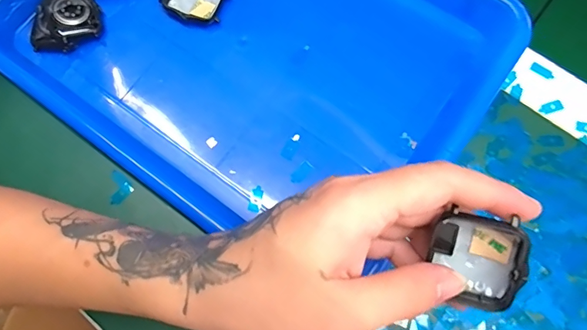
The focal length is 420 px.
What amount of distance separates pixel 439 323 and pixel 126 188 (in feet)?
0.72

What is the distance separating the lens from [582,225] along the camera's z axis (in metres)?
0.30

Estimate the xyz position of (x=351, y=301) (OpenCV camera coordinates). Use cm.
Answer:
(2.2, 5.4, 17.4)

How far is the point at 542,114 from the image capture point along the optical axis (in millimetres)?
315

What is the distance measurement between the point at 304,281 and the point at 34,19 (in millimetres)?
287

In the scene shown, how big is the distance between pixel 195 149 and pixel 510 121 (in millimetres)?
221

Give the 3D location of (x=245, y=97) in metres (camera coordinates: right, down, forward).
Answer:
(-0.035, -0.049, 0.302)

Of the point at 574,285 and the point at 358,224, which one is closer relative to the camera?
the point at 358,224

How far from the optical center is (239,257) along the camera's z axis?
0.585 feet

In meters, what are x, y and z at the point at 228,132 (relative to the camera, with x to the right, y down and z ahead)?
(-0.047, -0.023, 0.296)

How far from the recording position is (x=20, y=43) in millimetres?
301

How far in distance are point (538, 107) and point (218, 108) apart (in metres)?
0.23

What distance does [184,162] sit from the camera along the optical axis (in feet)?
0.96

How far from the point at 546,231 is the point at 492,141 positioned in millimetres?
66

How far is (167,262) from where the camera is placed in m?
0.19

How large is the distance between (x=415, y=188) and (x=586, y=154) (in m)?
0.20

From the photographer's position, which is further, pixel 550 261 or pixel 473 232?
pixel 550 261

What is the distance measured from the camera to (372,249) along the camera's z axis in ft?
0.72

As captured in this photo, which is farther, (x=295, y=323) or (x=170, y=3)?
(x=170, y=3)

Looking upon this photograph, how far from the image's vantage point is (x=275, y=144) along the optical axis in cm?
29.4

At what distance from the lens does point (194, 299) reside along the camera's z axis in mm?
179

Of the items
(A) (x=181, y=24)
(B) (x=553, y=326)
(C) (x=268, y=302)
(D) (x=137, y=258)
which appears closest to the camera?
(C) (x=268, y=302)

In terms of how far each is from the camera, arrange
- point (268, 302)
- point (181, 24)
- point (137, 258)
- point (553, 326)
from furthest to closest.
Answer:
point (181, 24) > point (553, 326) > point (137, 258) > point (268, 302)
